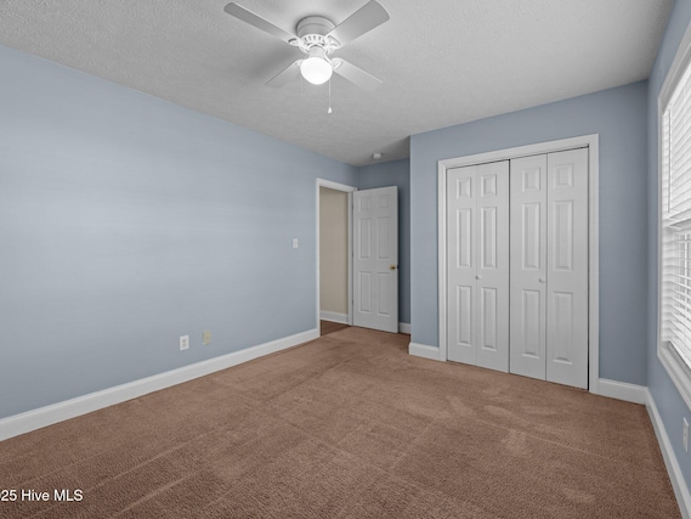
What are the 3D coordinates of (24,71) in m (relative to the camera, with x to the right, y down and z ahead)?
(-2.12, -1.25, 2.36)

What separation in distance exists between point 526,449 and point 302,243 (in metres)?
3.20

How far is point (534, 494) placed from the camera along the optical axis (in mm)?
1657

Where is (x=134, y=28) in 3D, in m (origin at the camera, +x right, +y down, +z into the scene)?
(-1.23, -1.35, 2.06)

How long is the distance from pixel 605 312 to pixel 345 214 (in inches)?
149

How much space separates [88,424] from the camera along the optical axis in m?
2.45

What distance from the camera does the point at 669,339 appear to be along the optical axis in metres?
1.92

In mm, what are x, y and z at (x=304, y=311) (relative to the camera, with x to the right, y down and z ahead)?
(-521, 675, 4436)

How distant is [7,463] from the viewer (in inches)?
80.1

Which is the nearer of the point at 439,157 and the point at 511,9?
the point at 511,9

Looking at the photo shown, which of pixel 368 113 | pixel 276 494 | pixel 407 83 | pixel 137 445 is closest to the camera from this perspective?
pixel 276 494

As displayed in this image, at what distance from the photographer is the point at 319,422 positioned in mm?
2393

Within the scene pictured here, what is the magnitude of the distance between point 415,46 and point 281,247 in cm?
261

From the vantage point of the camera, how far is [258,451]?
82.0 inches

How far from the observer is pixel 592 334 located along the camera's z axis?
2.77 metres

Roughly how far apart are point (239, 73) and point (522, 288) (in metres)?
3.01

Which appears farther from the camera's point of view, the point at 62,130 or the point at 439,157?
the point at 439,157

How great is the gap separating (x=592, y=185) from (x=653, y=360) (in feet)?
4.59

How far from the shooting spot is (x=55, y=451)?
7.02 ft

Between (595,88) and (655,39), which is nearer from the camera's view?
(655,39)

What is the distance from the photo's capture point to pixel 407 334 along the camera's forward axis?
4807 mm

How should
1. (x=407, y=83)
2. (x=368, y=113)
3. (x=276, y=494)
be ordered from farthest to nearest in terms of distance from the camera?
1. (x=368, y=113)
2. (x=407, y=83)
3. (x=276, y=494)

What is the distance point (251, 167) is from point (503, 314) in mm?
3038
